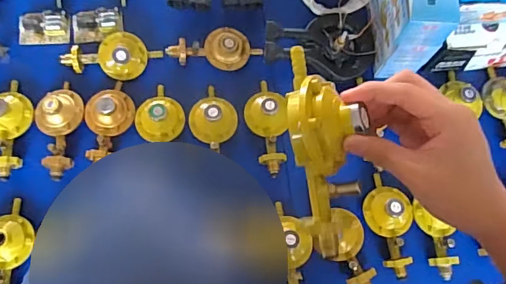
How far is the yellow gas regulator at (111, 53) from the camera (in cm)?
81.3
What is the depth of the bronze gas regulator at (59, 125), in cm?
77.6
